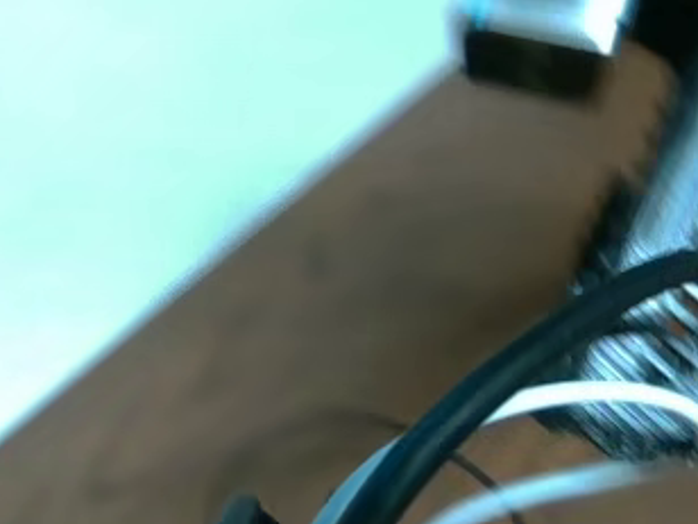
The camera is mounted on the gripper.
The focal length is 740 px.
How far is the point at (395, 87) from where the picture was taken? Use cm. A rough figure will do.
Depth: 75 centimetres.
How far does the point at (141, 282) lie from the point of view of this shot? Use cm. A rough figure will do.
59 centimetres or so.
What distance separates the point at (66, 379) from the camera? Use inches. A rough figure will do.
I'd estimate 22 inches.
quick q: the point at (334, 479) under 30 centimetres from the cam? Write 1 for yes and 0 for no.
0
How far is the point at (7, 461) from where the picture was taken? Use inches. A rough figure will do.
I'd say 20 inches.
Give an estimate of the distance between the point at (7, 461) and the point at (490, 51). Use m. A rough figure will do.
Just about 0.47 metres.
